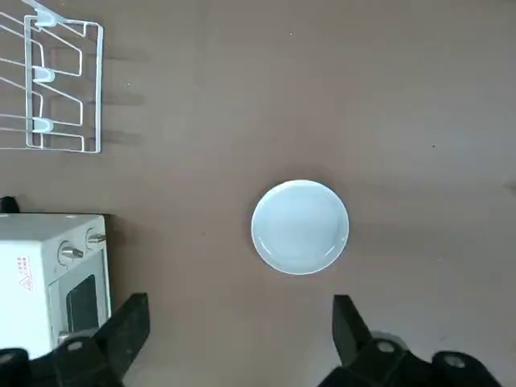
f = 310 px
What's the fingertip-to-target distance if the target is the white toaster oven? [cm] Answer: approximately 40.4cm
